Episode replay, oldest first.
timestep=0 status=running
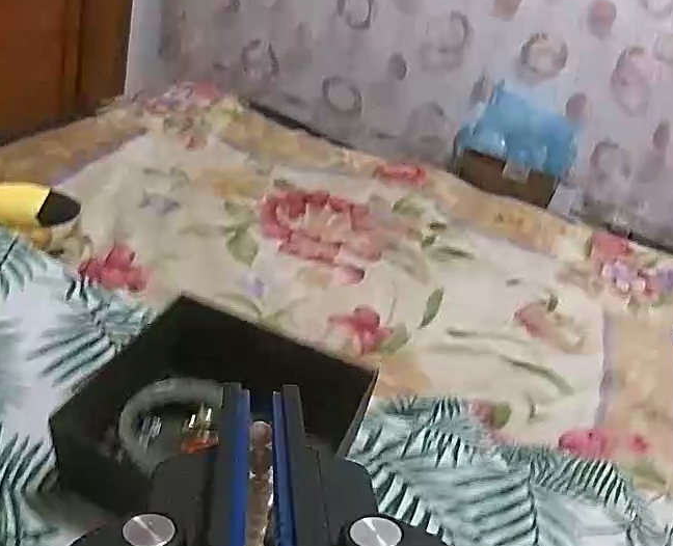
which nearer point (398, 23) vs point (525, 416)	point (525, 416)
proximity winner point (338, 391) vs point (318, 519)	point (318, 519)
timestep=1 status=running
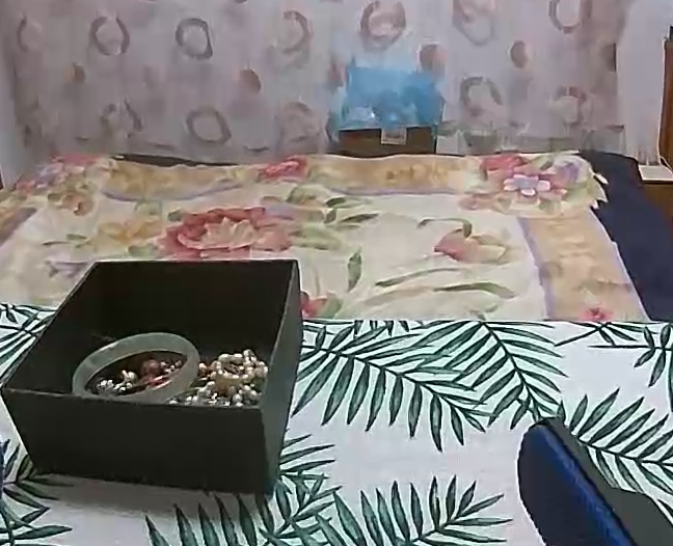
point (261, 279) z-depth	0.368 m
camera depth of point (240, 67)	2.090 m
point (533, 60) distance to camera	1.981 m
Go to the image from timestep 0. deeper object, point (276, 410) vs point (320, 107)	point (320, 107)
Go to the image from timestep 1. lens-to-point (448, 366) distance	0.366 m
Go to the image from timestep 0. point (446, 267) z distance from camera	1.169 m
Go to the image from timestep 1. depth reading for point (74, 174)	1.450 m
